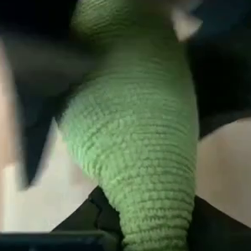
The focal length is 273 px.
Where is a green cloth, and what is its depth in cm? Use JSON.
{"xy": [134, 143], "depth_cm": 7.2}
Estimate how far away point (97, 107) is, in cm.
7.7
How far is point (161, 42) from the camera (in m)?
0.082
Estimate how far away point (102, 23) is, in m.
0.080
